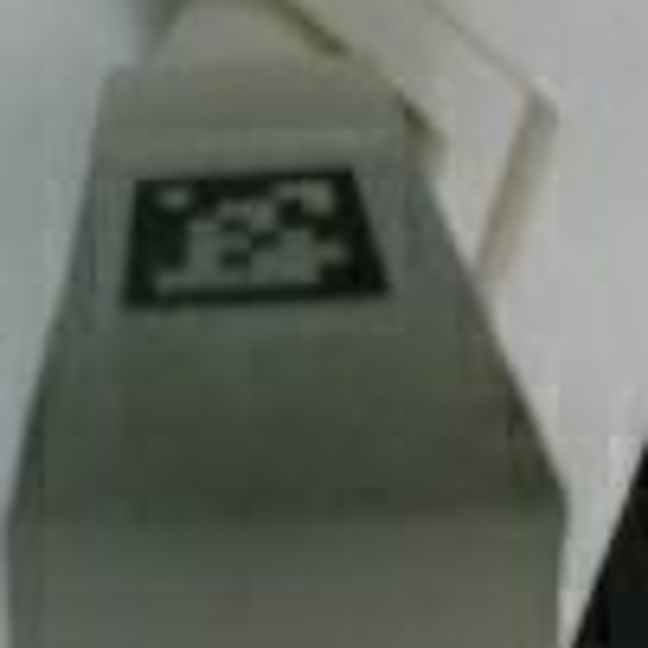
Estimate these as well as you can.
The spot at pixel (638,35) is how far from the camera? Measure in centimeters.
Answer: 12.0 centimeters from the camera.
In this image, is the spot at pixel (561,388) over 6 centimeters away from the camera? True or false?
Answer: true
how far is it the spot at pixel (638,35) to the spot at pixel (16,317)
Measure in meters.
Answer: About 0.090 meters apart.
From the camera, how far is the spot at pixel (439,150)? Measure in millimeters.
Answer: I'd say 122 millimeters.
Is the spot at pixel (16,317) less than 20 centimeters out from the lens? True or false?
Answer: true
